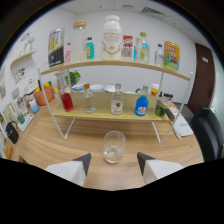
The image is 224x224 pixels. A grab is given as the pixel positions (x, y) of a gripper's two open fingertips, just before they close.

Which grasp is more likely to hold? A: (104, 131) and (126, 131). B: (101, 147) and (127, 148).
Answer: B

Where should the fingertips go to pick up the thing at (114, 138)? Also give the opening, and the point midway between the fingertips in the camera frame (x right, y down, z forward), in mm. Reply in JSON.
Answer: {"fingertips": [[101, 143], [128, 145]], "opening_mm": 83, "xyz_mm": [8, 98, 254]}

